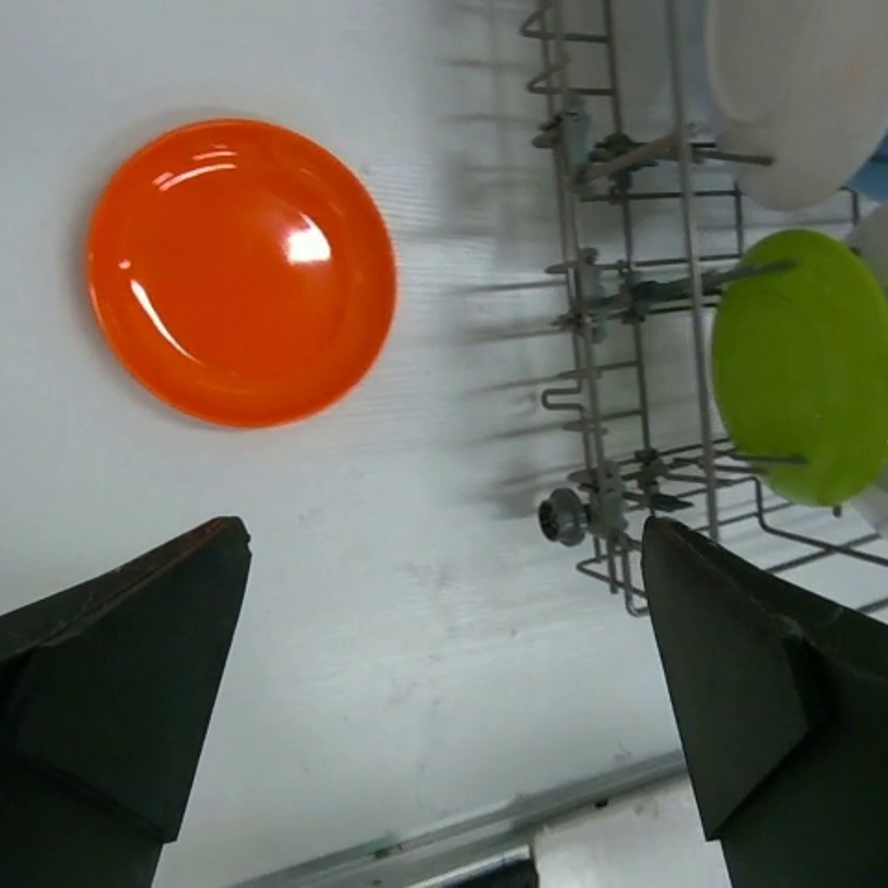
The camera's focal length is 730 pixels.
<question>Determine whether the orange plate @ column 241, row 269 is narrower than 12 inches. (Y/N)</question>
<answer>Y.</answer>
